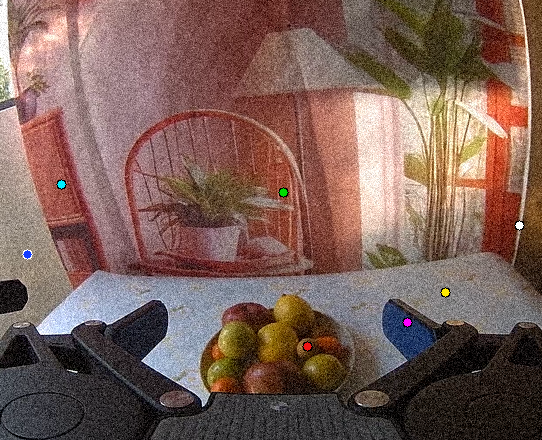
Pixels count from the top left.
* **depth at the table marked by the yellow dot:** 49 centimeters
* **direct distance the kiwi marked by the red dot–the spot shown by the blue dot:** 105 centimeters
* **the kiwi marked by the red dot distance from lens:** 37 centimeters
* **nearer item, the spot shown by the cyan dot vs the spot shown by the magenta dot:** the spot shown by the magenta dot
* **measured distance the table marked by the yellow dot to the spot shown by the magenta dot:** 46 centimeters
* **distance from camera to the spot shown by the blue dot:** 92 centimeters
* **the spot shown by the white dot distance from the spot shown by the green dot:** 55 centimeters
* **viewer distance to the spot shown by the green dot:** 67 centimeters
